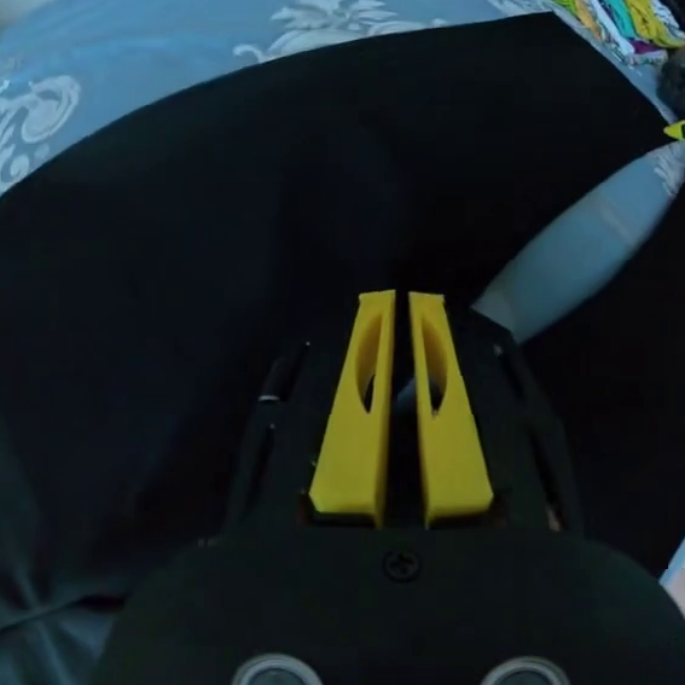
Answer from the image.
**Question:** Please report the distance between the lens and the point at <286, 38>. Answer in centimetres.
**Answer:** 24.7 cm

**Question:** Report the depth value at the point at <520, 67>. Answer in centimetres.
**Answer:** 27.4 cm

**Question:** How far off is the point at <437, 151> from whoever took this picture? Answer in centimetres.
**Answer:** 23.4 cm

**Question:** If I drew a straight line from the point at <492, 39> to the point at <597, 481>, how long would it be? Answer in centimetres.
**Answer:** 48.6 cm

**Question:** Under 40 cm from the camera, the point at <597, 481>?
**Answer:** yep

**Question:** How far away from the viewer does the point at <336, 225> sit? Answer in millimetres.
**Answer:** 212 mm

